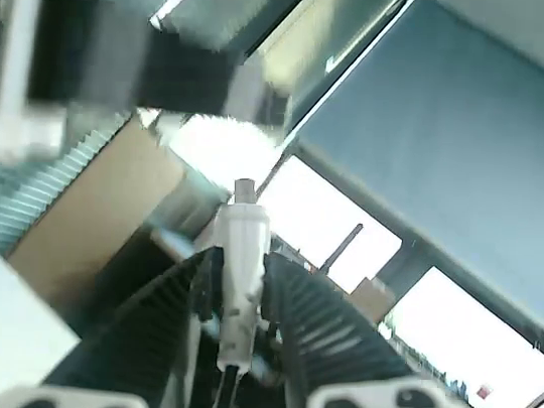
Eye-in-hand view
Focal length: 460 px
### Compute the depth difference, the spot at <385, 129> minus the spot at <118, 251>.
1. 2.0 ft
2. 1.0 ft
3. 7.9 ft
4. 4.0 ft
1. 2.0 ft

